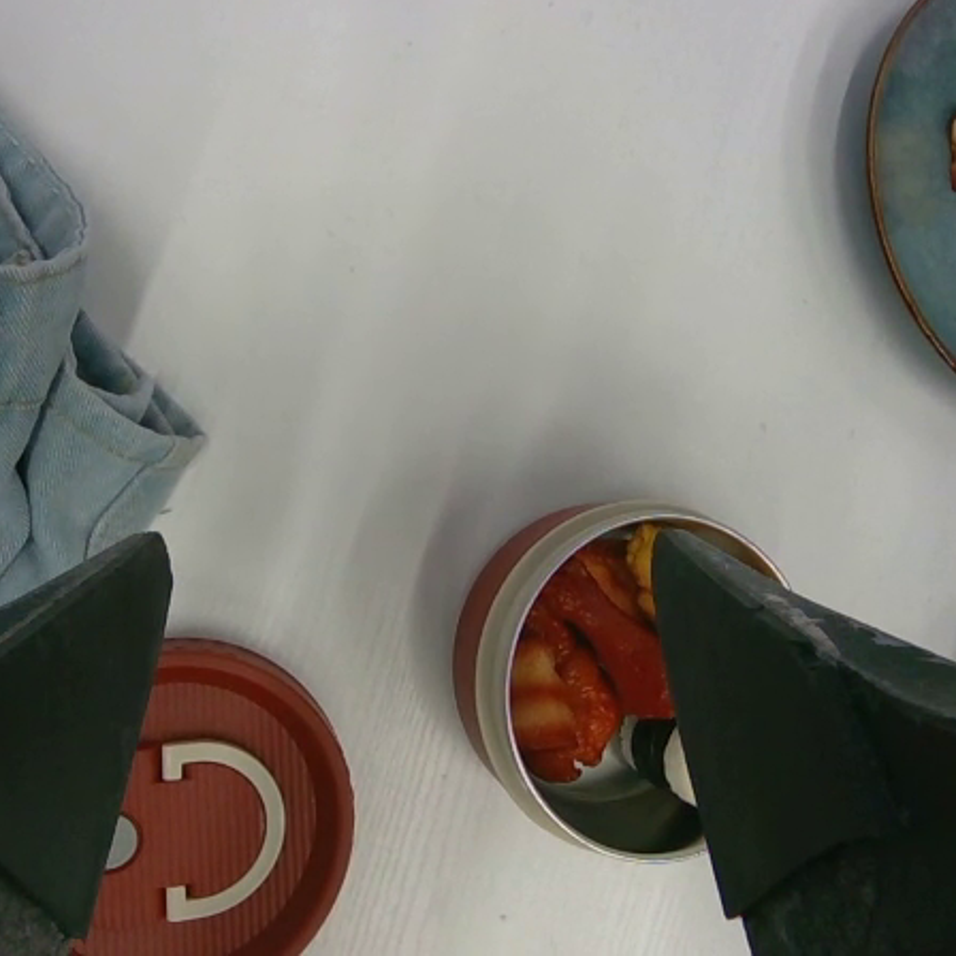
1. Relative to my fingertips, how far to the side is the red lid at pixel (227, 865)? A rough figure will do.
left: 0.06 m
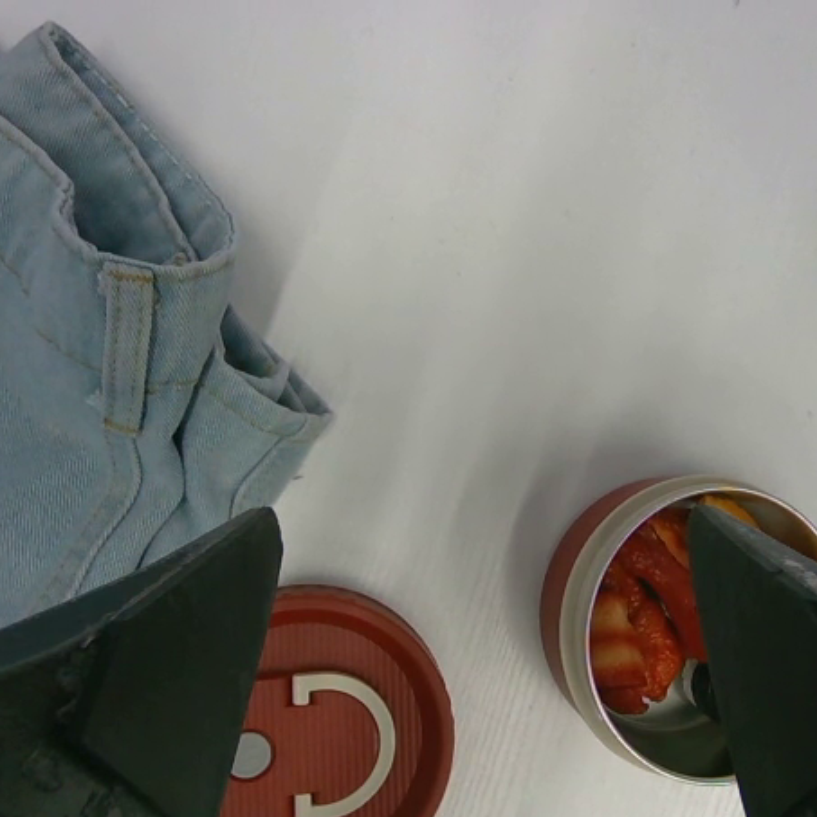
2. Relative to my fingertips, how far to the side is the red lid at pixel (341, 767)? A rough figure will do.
left: 0.05 m
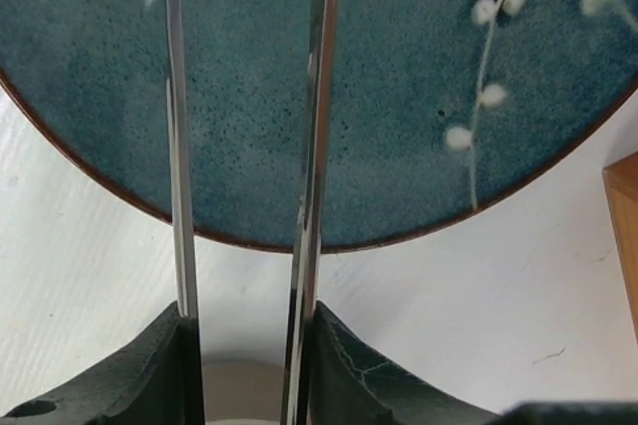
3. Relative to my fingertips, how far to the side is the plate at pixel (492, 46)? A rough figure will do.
right: 0.08 m
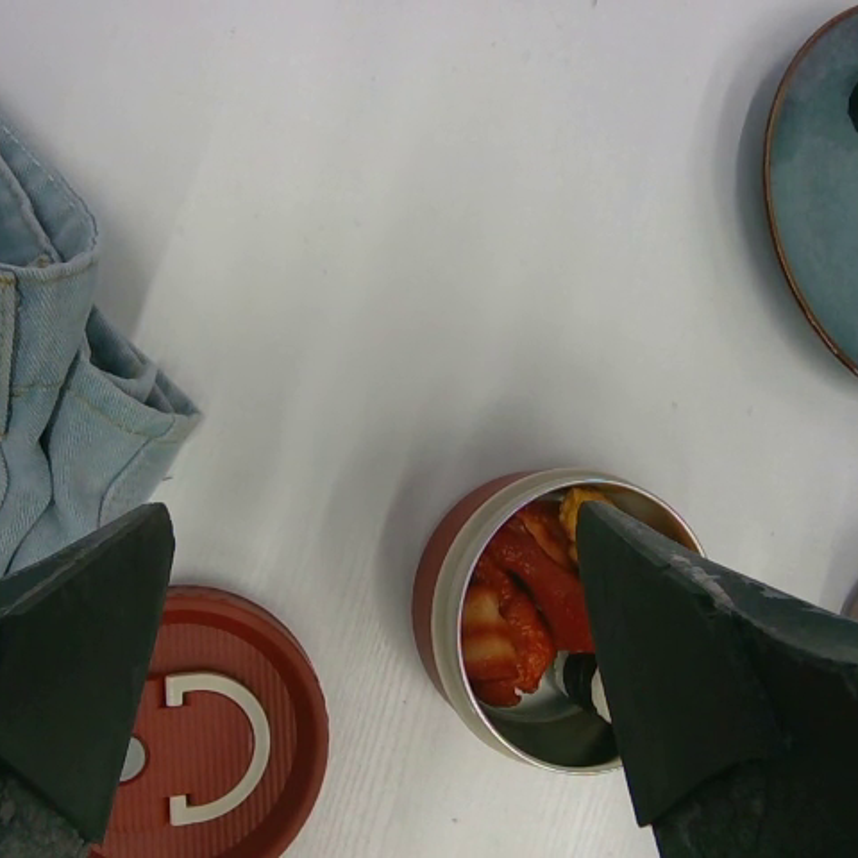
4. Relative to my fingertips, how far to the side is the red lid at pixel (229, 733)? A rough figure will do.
left: 0.05 m
